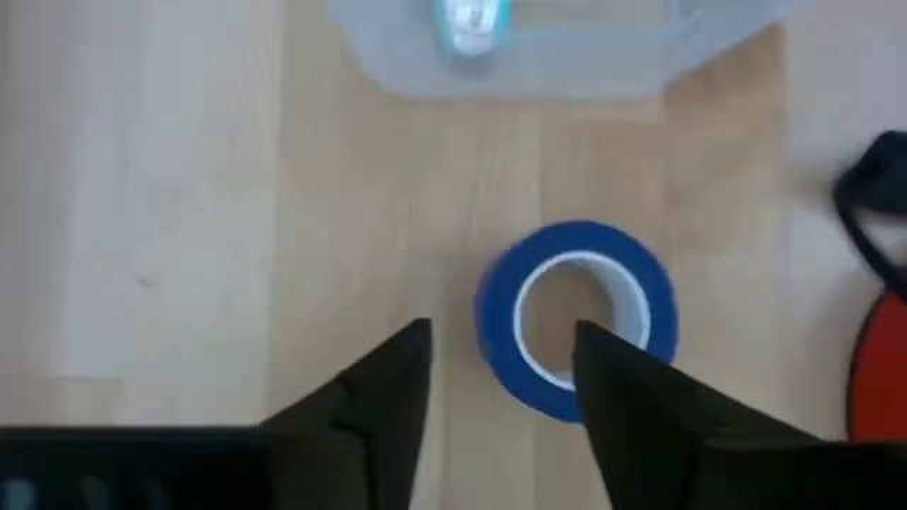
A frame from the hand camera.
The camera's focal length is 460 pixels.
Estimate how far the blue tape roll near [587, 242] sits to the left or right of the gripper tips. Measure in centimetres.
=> Something like 2.6 centimetres to the right.
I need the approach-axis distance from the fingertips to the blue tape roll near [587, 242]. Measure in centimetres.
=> It's 2.7 centimetres.
